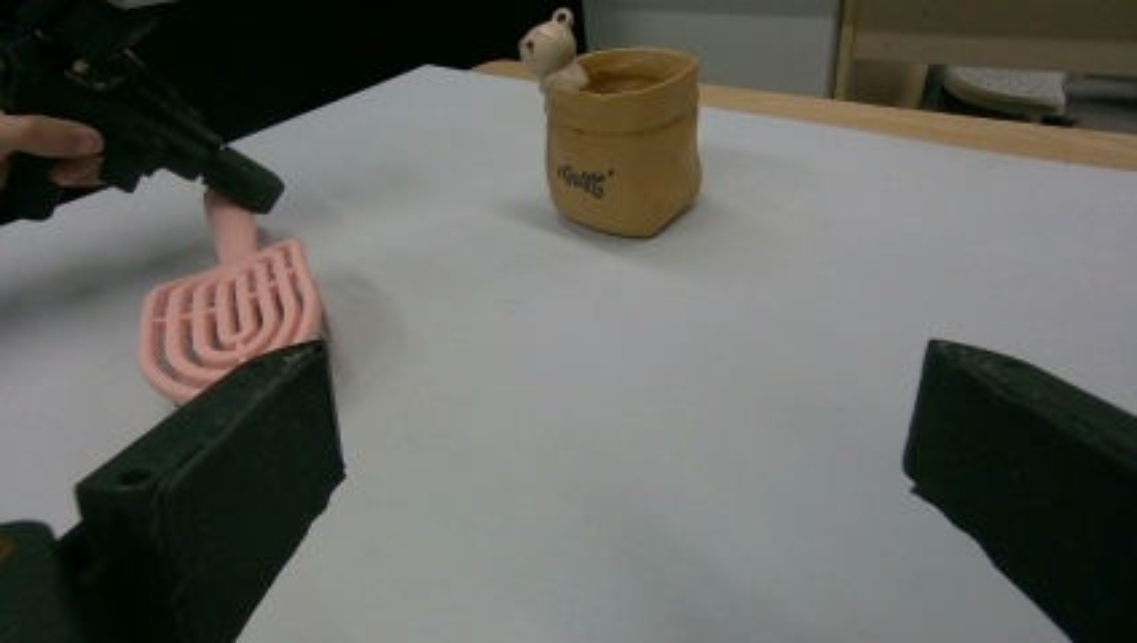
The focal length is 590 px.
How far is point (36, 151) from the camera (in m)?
0.29
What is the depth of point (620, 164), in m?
0.28
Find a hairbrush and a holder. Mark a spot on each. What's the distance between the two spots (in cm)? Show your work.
Hairbrush: at (231, 314), depth ≈ 26.1 cm
Holder: at (623, 137), depth ≈ 27.2 cm
Offset across the image ≈ 19.5 cm
Depth offset = 27.2 − 26.1 = 1.1 cm
Distance = √(offset across the image² + depth offset²) = √(19.5² + 1.1²) = 19.5 cm
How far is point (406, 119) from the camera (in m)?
0.53
